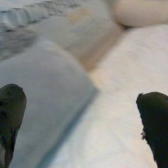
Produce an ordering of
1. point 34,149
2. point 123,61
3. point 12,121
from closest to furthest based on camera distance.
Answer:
point 12,121 < point 34,149 < point 123,61

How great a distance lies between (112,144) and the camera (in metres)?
0.33

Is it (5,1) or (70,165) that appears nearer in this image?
(70,165)

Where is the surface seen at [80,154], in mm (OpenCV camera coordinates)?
(-8, 138, 330)

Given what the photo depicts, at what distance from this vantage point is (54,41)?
533 mm

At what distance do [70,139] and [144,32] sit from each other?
0.75 meters

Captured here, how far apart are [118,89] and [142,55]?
246 millimetres

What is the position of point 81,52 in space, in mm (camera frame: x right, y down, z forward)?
(-12, -120, 639)

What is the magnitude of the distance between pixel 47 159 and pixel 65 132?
6.9 centimetres

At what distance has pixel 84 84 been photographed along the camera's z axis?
0.45 metres

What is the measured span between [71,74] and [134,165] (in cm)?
23.7

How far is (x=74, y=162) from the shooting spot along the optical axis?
31.7cm

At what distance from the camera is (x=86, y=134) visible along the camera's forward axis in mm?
372

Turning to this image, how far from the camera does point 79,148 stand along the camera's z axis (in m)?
0.34

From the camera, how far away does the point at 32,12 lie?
19.18 inches

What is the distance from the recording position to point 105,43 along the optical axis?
0.81 meters

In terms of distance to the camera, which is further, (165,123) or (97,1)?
(97,1)
